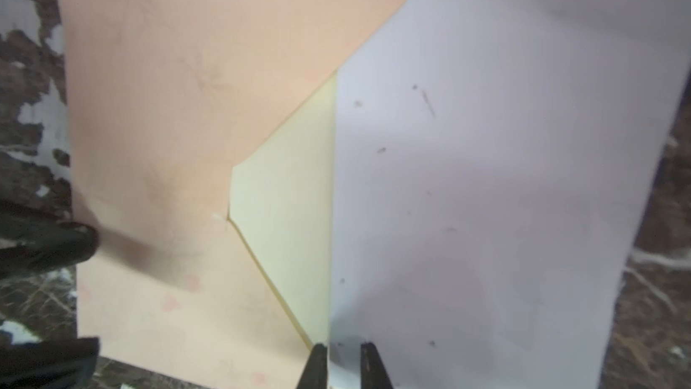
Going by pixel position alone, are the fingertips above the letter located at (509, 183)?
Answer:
No.
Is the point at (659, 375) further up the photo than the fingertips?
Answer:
No.
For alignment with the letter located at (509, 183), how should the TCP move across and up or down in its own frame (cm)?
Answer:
Right by 5.0 cm / up by 4.8 cm.
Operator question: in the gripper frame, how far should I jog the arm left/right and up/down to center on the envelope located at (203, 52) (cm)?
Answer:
Left by 4.1 cm / up by 8.0 cm.
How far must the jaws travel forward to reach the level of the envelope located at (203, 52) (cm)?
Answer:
3.1 cm.
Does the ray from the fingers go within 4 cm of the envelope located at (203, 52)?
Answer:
No.
